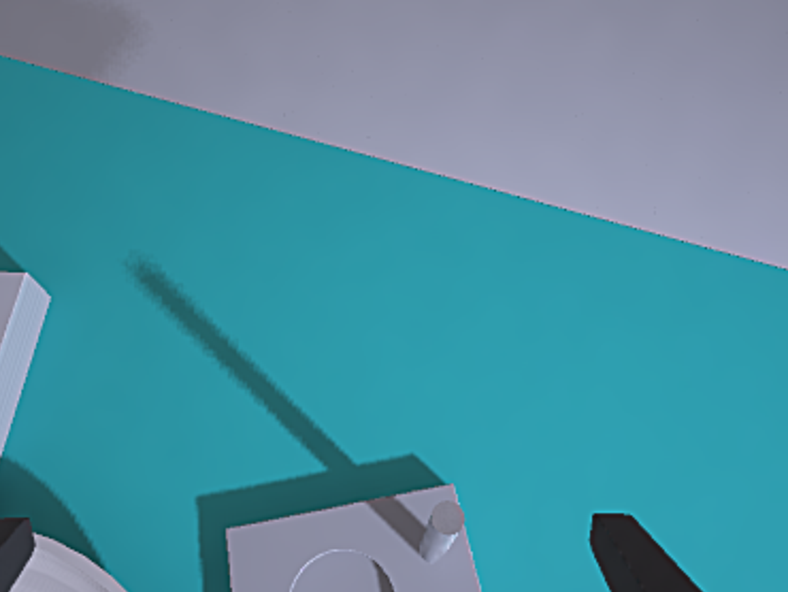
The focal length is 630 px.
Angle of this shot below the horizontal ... 61 deg
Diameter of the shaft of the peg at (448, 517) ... 1 cm
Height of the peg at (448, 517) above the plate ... 7 cm
